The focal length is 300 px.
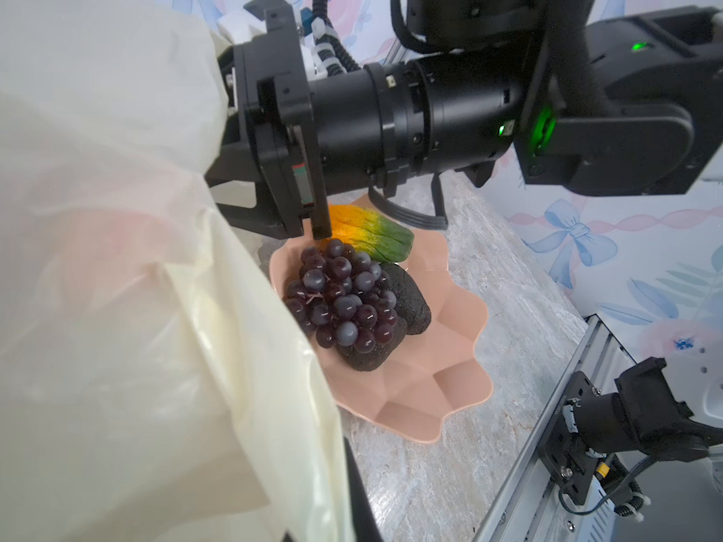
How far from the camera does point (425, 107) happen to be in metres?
0.144

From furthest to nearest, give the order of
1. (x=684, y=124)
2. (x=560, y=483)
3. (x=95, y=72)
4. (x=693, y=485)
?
(x=693, y=485), (x=560, y=483), (x=684, y=124), (x=95, y=72)

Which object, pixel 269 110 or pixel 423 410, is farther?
pixel 423 410

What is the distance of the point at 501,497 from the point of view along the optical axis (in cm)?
33.5

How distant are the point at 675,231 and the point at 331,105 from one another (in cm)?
69.7

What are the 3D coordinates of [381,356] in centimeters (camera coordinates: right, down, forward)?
(1.7, 7.3, 27.7)

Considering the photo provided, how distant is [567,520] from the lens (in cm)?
36.7

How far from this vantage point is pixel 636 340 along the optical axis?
645mm

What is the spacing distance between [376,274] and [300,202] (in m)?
0.128

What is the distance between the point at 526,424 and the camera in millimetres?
410

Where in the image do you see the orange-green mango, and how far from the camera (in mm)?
(373,232), 331 mm

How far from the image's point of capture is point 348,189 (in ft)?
0.526

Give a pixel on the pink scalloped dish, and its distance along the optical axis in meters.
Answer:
(449, 390), 0.307 meters

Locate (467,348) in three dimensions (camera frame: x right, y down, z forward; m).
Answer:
(0.116, 0.081, 0.346)

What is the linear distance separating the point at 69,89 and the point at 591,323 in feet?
2.576

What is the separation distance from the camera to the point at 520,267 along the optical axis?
0.598 meters

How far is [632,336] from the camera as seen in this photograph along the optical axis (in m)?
0.647

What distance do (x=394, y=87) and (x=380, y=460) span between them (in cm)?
28.4

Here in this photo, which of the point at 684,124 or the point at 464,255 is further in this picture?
the point at 464,255
